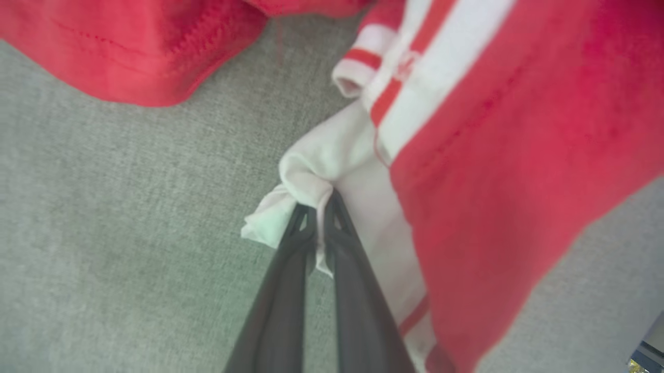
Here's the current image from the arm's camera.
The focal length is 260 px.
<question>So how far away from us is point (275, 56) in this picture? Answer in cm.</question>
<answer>8.4</answer>
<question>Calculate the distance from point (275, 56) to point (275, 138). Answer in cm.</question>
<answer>2.7</answer>
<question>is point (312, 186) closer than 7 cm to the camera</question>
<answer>no</answer>
